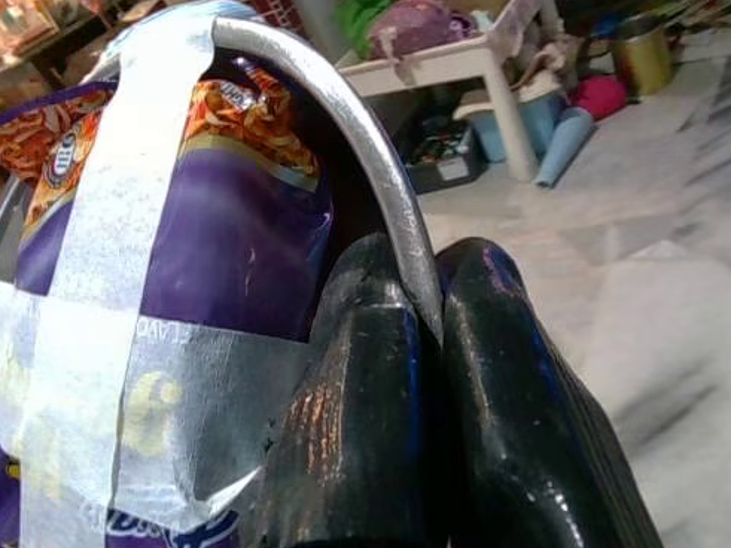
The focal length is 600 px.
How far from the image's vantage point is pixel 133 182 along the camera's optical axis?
0.111m

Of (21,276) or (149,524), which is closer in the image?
(149,524)

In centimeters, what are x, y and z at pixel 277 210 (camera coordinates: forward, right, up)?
(10.8, -1.6, 1.1)

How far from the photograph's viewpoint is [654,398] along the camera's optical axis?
3.130ft

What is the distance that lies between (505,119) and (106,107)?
4.667 feet

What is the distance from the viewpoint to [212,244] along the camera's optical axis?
10.2 cm

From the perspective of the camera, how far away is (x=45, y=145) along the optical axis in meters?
0.139

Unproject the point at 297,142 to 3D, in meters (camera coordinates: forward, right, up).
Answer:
(0.112, -0.013, 0.025)

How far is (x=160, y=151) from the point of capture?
111 mm

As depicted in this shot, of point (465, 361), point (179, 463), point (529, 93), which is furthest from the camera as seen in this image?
point (529, 93)

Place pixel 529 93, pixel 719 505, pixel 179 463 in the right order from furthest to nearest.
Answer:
pixel 529 93 > pixel 719 505 > pixel 179 463

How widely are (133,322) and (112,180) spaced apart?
0.029m

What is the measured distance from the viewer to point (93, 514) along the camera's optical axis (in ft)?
0.336

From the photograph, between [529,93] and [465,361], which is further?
[529,93]

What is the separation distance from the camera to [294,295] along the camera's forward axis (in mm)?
107

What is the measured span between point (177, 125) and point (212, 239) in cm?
2.5

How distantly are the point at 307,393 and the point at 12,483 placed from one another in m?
0.100

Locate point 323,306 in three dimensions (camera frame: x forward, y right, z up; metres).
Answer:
(0.088, -0.006, -0.005)

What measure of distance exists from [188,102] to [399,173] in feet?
0.157

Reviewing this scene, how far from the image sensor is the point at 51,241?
12.3 centimetres

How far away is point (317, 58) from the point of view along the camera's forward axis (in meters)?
0.104
